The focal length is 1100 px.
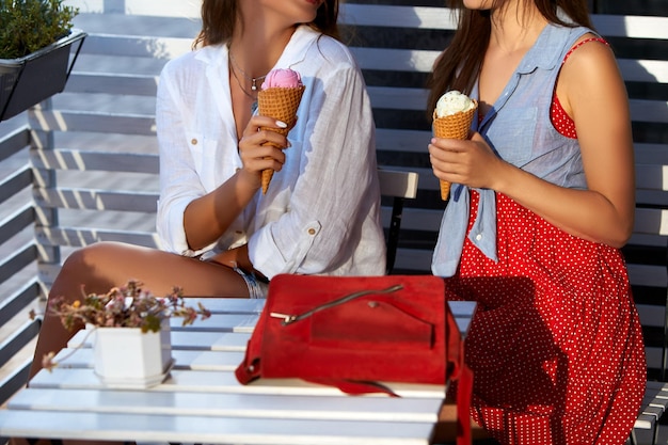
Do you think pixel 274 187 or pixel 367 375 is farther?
pixel 274 187

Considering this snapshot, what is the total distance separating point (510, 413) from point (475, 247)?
18.1 inches

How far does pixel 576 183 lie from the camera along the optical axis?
2.91 metres

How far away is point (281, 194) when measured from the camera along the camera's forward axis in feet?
10.4

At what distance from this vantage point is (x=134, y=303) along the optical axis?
2.14 meters

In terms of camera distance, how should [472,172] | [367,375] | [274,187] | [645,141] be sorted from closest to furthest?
[367,375], [472,172], [274,187], [645,141]

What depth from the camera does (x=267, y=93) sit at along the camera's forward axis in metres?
2.71

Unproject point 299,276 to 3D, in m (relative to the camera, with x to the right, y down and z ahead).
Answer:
(-0.07, 0.11, 2.31)

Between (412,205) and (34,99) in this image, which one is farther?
(412,205)

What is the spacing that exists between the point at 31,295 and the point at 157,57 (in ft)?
3.69

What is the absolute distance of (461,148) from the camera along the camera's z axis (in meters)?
2.63

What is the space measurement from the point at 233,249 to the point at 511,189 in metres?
0.90

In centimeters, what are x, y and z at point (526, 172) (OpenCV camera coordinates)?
(49, -13, 279)

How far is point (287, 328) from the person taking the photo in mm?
2123

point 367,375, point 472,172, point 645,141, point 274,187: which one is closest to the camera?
point 367,375

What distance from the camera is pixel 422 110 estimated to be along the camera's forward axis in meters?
4.15

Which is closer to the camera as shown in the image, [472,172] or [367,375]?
[367,375]

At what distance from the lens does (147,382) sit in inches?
84.0

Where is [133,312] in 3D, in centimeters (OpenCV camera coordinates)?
(-39, 17, 213)

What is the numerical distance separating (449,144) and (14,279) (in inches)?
131

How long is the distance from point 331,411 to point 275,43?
159 cm

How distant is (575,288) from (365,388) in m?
0.94

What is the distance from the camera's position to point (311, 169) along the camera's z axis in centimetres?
307
